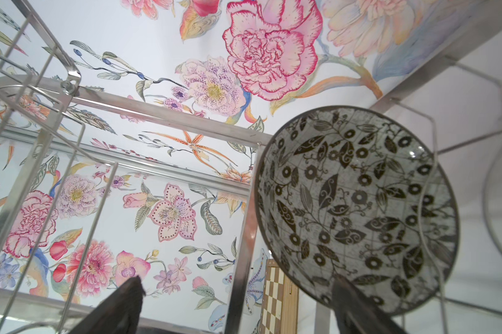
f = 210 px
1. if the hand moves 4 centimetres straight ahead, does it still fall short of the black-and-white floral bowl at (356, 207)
Yes.
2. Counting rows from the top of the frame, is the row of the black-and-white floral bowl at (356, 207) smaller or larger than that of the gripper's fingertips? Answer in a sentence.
The row number is smaller for the black-and-white floral bowl at (356, 207).
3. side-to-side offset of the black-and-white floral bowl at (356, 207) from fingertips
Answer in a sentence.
The off-center distance of the black-and-white floral bowl at (356, 207) from the gripper centerline is 0.094 metres right.
